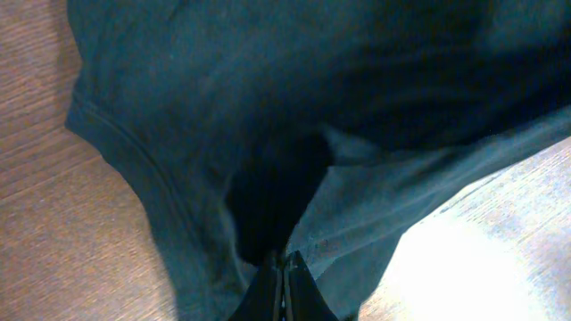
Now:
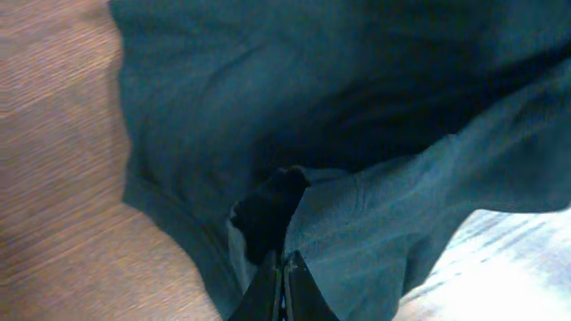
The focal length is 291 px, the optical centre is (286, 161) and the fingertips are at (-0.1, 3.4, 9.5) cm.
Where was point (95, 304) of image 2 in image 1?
[47, 256]
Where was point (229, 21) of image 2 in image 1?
out of view
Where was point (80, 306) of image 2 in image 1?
[30, 257]
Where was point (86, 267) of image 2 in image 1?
[36, 214]
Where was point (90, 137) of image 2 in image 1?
[37, 64]
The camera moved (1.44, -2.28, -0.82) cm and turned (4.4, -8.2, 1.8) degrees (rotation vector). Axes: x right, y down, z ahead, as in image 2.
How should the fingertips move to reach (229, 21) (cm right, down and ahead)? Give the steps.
Match in image 1: out of view, so can't triangulate
Depth ≈ 20.2 cm
Right of the camera = (x - centre x) · depth / focal length = (229 - 286) · 20.2 / 291 = -4.0 cm
Down from the camera = (y - centre y) · depth / focal length = (21 - 161) · 20.2 / 291 = -9.7 cm
From the fingertips = (right, down, depth) - fingertips = (-4.0, -9.7, 20.2) - (-0.1, 3.4, 9.5) = (-3.9, -13.1, 10.7) cm
Between the fingers? no
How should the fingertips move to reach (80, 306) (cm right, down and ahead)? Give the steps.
Match in image 1: (30, 257)
Lens distortion: small
With the camera's turn undone = (30, 257) rotated by (-4.4, 8.2, -1.8) degrees = (93, 278)
Shift in y = 278 - 306 = -28 px
Pixels from centre = 278 - 161 = 117 px
Depth = (focal length · move down - pixels from centre · move ahead) / shift = (291 · (-2.28) - 117 · (-0.82)) / (-28) = (-663.48 - (-95.94)) / (-28) = -567.54 / (-28) = 20.3 cm
Right of the camera ≈ -14.6 cm
Down from the camera ≈ 10.3 cm
From the fingertips = (right, down, depth) - fingertips = (-14.6, 10.3, 20.3) - (-0.1, 3.4, 9.5) = (-14.5, 6.9, 10.8) cm
Between the fingers? no
